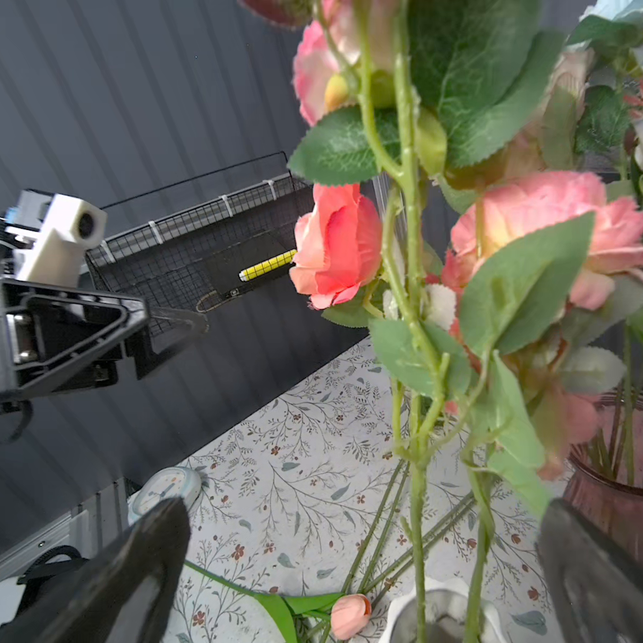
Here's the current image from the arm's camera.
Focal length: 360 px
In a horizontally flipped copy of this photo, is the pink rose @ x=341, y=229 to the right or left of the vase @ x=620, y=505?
right
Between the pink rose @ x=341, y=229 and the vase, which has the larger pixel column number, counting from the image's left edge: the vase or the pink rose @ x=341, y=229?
the vase
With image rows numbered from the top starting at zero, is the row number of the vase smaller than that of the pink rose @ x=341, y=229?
no
